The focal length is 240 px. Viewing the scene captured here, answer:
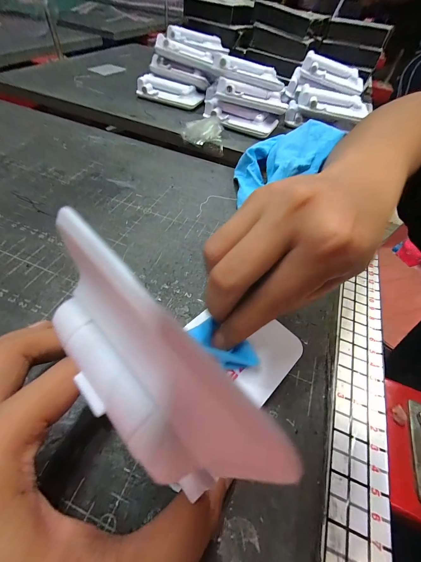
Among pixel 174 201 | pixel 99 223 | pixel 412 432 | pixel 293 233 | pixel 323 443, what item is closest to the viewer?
pixel 293 233

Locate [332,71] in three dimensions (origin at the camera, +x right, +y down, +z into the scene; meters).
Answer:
(0.199, -0.342, 0.391)

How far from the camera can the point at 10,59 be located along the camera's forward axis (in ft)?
1.768

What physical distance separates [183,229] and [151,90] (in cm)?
32.2

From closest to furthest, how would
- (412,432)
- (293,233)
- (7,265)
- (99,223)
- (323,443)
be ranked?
(293,233), (323,443), (412,432), (7,265), (99,223)

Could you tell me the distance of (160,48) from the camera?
0.385 metres

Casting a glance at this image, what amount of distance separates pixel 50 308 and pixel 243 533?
168mm

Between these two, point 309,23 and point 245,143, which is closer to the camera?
point 245,143

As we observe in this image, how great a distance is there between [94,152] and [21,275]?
193 mm

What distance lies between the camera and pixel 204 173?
0.286 meters

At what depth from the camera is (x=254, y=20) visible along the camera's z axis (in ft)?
1.487

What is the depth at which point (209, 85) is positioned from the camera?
0.399 m

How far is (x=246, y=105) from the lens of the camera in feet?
1.160

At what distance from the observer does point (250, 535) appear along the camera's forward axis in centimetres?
10.9

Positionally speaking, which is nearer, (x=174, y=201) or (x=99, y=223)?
(x=99, y=223)

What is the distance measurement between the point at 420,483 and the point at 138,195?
310 millimetres

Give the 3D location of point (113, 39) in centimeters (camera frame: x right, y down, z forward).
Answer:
(-27.8, -69.2, 68.6)

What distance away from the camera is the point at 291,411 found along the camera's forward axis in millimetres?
141

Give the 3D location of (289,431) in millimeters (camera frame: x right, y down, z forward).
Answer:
(45, 85, 135)

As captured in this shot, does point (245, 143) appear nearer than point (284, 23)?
Yes

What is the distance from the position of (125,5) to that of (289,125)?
4.448 ft

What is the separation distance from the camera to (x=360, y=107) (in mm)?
359

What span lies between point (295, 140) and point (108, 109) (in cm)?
29.0
